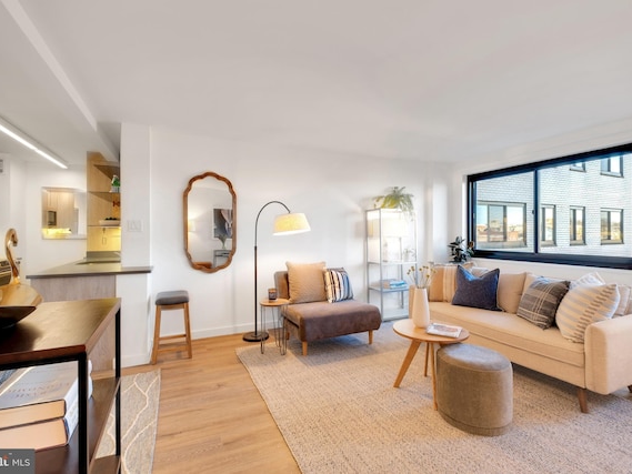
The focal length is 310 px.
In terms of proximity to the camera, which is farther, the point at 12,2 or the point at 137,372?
the point at 137,372

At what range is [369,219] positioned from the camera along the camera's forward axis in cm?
466

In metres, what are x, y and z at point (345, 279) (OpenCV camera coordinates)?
(0.37, 0.52, 3.82)

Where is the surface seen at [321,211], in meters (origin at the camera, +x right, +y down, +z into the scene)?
(0.08, -0.36, 4.36)

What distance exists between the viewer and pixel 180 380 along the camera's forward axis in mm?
2679

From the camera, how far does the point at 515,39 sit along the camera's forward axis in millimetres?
1891

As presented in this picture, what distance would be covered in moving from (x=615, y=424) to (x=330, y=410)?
1843mm

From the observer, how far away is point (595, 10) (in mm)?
1653

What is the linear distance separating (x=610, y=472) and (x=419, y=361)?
147cm

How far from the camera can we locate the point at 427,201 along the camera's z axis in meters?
5.11

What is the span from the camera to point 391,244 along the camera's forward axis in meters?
4.67

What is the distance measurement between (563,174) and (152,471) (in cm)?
495

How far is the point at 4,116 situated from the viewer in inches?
119

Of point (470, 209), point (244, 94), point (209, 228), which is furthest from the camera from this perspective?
point (470, 209)

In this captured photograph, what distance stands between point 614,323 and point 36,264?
7172 mm

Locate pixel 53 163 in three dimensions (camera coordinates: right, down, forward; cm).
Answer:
(-425, -119, 502)

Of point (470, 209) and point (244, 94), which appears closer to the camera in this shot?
point (244, 94)

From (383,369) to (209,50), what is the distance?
9.42ft

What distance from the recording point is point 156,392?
8.10 ft

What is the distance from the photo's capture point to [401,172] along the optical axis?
4.92 m

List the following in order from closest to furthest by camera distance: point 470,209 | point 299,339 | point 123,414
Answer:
point 123,414
point 299,339
point 470,209

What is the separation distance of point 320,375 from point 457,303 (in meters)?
1.71

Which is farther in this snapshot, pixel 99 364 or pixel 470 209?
pixel 470 209
